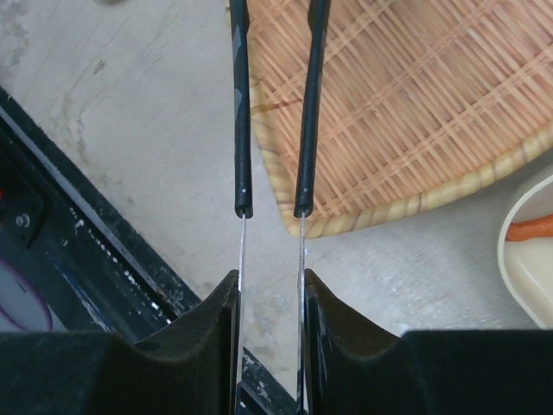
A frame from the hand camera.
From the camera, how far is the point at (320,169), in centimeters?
22.0

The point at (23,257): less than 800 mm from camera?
yes

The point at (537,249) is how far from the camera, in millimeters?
194

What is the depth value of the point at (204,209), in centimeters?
29.1

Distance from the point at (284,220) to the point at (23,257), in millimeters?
329

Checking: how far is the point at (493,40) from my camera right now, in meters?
0.185

